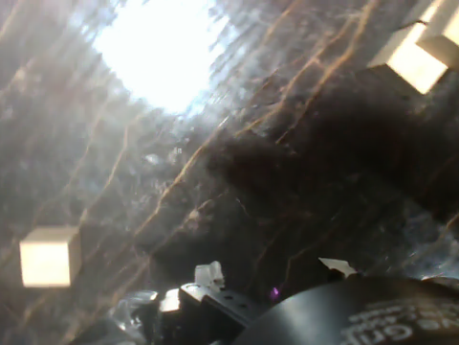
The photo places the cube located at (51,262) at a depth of 27.2 centimetres.
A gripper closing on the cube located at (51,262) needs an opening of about 3.8 centimetres.
